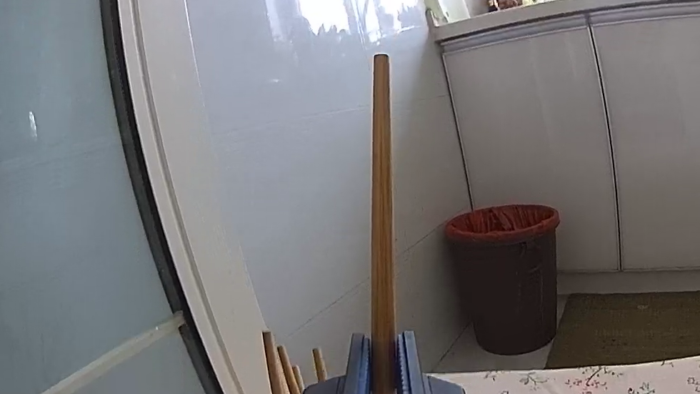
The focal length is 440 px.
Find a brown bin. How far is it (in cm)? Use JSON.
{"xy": [505, 247], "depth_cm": 87.1}
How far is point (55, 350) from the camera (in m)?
0.257
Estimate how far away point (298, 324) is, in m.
0.641
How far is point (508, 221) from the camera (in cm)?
107.5
